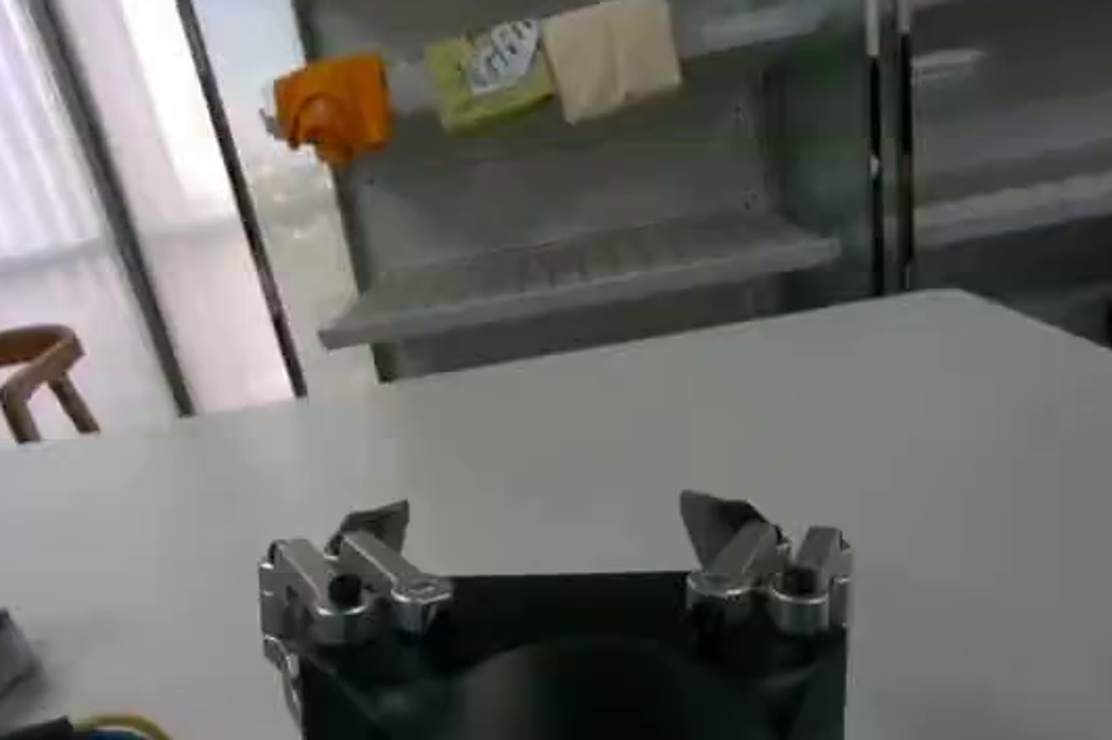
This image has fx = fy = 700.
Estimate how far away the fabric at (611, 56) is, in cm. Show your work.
Physical size: about 18.8 cm
Opposite edges: (553, 73), (672, 40)
Size in pixels = sqrt((672 - 553)^2 + (73 - 40)^2) = 123 px
Distance = focal length * physical size / size in pixels = 700 * 18.8 / 123 = 107.0 cm
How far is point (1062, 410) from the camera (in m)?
0.39
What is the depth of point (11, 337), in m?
1.75
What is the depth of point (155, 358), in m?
1.93
